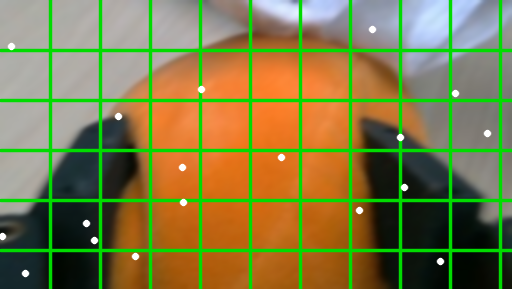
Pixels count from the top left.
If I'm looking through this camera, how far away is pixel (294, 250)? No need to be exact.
8 cm.

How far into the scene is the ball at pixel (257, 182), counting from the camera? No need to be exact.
8 cm.

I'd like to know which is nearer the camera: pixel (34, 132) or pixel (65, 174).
Pixel (65, 174).

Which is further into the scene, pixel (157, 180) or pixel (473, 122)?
Pixel (473, 122).

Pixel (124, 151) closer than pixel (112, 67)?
Yes.

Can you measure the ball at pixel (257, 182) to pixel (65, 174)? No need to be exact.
3 cm.

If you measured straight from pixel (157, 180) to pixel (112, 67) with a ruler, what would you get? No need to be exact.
24 cm.

